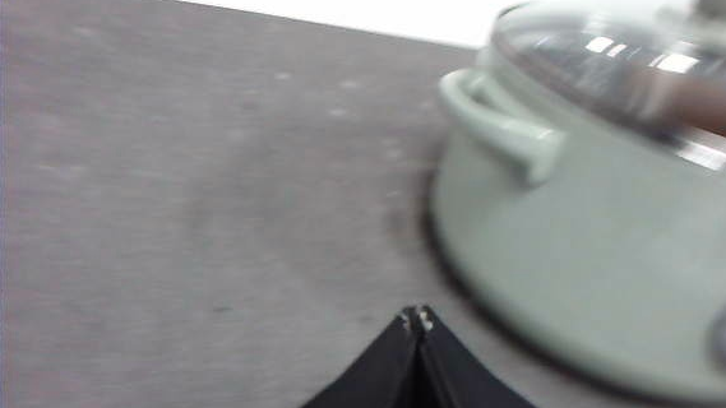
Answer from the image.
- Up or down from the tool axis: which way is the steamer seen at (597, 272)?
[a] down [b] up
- a
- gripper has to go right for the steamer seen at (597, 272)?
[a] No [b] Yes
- b
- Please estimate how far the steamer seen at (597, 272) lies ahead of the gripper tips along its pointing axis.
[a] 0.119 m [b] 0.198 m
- a
